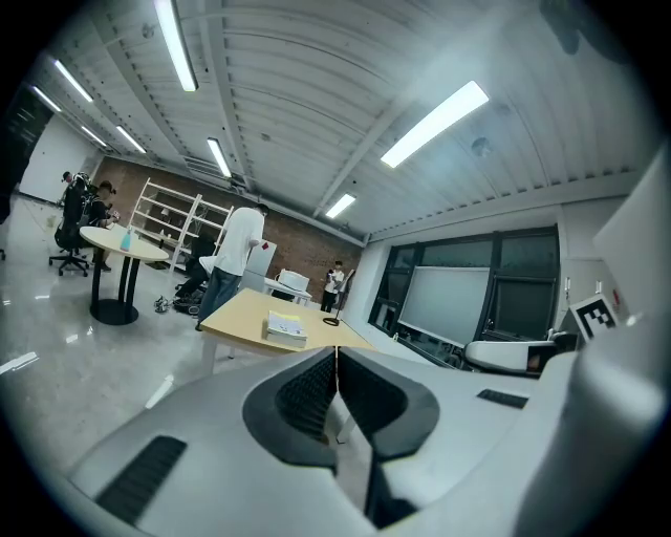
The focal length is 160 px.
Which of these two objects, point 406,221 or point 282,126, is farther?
point 406,221

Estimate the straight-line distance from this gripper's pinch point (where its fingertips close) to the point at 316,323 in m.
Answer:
1.133

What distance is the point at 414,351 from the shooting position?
99.74 inches

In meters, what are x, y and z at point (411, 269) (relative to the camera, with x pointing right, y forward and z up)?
(1.664, 3.215, 0.002)

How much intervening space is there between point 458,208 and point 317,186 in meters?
2.663

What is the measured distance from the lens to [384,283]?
399.7 centimetres

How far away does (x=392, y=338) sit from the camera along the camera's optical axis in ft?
9.424

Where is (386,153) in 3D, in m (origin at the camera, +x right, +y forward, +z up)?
(0.539, 1.383, 1.194)

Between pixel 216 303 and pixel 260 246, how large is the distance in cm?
231.7

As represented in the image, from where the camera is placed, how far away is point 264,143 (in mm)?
2108

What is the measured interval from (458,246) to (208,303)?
3900mm

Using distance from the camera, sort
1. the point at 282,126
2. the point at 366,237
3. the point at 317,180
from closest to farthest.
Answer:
the point at 282,126 < the point at 317,180 < the point at 366,237

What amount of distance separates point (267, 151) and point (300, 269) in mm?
3015

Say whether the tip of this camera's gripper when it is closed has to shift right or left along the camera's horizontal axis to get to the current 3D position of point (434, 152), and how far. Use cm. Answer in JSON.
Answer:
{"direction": "right", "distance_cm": 114.5}

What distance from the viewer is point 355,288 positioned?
15.234 ft

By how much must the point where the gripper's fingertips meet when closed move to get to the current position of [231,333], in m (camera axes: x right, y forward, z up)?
(-0.429, 0.449, -0.209)

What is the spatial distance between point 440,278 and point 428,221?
1096 mm

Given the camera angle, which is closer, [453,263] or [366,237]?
[453,263]

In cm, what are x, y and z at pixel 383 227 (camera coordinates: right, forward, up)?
(126.0, 390.5, 108.3)

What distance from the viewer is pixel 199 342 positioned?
1.341 m

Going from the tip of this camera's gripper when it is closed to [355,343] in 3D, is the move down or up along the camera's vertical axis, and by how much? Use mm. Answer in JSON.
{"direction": "down", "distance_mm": 446}

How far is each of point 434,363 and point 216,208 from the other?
215.44 inches

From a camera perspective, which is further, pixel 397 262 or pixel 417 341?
pixel 397 262

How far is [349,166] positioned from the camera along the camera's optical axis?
6.495 feet

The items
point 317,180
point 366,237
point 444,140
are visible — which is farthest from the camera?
point 366,237

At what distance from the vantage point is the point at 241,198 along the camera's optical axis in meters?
3.890

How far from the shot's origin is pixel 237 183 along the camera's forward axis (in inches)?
135.59
